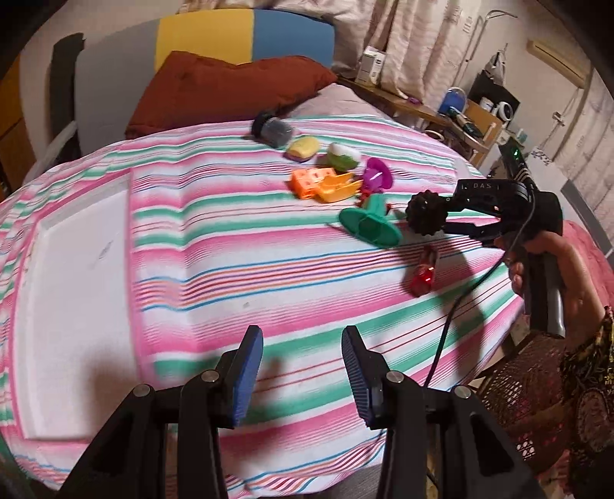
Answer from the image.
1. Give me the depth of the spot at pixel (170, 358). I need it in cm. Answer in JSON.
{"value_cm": 15}
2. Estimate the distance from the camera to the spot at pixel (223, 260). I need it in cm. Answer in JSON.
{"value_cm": 22}
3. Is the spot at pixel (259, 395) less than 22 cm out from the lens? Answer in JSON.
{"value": true}
